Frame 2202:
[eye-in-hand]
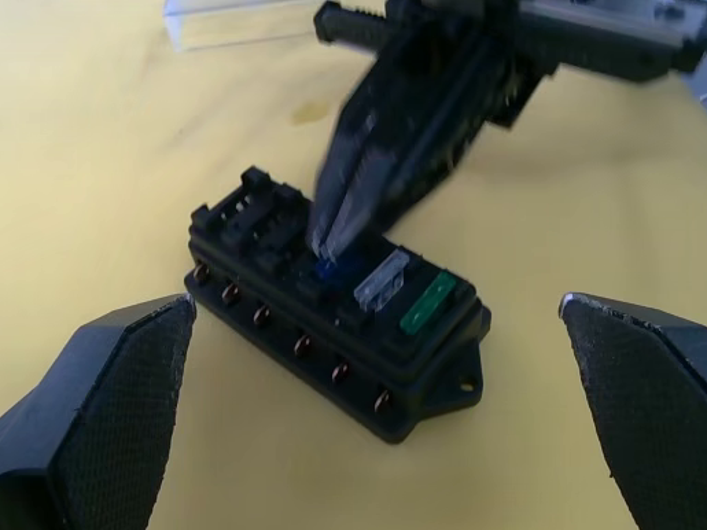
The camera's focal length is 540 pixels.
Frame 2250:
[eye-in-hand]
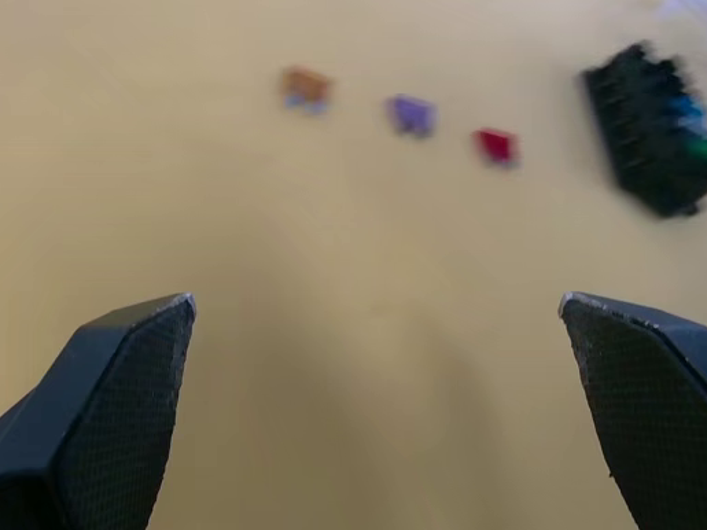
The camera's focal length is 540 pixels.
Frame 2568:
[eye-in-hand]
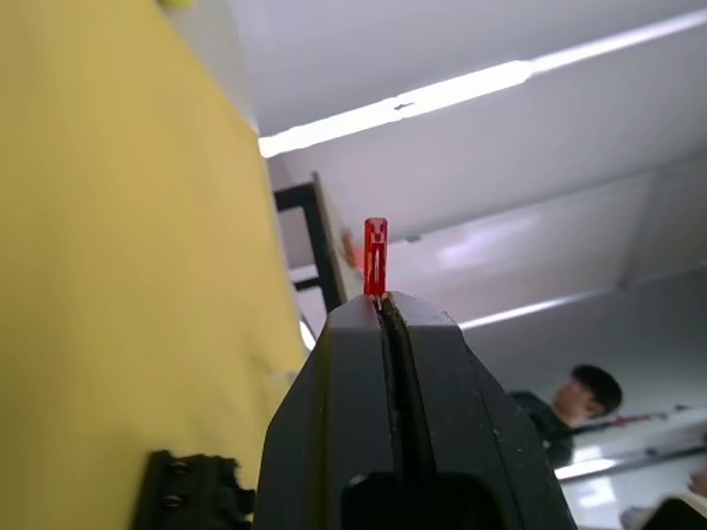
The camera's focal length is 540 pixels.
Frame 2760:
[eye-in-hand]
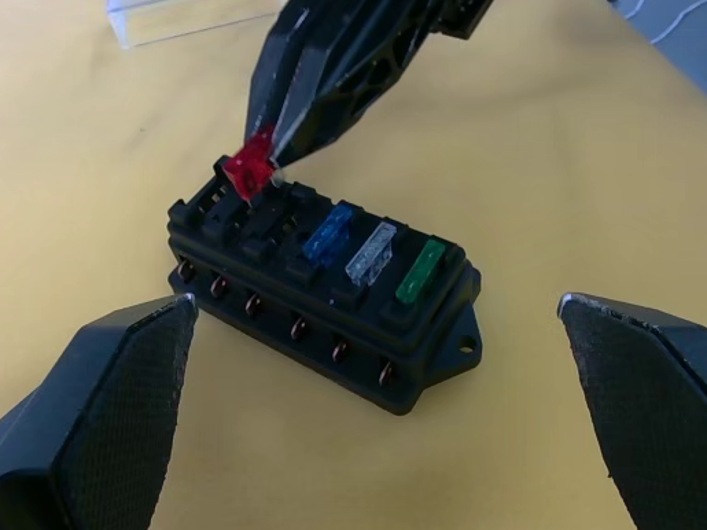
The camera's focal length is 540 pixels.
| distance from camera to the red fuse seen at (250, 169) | 14.7 cm |
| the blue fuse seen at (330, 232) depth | 14.6 cm |
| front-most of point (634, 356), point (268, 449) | point (634, 356) |
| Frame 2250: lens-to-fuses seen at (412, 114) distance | 23.4 cm |
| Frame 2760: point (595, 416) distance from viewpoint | 9.5 cm |
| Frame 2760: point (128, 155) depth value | 24.2 cm |
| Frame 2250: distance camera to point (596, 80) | 30.7 cm |
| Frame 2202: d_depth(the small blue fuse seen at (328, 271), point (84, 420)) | 9.8 cm |
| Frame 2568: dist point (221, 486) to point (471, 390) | 17.2 cm |
